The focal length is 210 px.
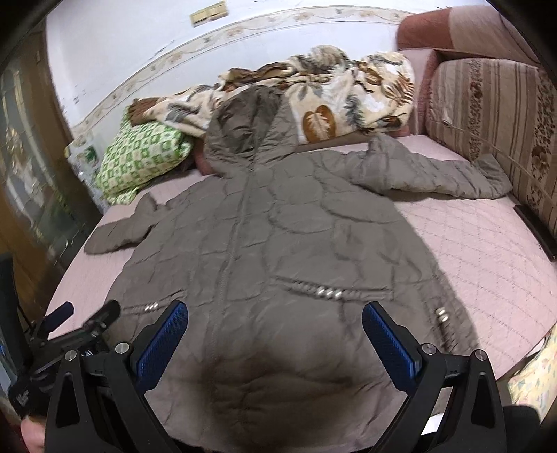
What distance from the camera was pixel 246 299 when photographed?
0.855 ft

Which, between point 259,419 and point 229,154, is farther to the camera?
point 229,154

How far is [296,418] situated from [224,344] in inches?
4.56

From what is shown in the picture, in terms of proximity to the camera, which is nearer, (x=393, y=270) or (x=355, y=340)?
(x=355, y=340)

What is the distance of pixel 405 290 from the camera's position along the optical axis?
0.20 meters

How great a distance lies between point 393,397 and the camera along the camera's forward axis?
0.420ft

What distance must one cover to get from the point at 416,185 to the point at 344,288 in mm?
240

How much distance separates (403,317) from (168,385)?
27.1cm

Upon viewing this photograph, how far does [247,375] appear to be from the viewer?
7.25 inches

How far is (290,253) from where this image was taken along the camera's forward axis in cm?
30.6

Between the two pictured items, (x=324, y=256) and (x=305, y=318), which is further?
(x=324, y=256)

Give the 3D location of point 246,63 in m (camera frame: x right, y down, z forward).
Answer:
(-0.125, -0.773, 0.697)

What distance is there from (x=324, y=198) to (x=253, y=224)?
13.4 centimetres

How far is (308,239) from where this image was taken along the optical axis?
31.5 cm

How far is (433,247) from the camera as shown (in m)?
0.26

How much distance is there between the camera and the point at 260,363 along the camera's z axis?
0.629 ft

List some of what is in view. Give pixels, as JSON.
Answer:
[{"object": "striped cushion", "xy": [487, 115]}]

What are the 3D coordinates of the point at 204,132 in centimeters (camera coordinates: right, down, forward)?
(-23.7, -36.0, 62.6)
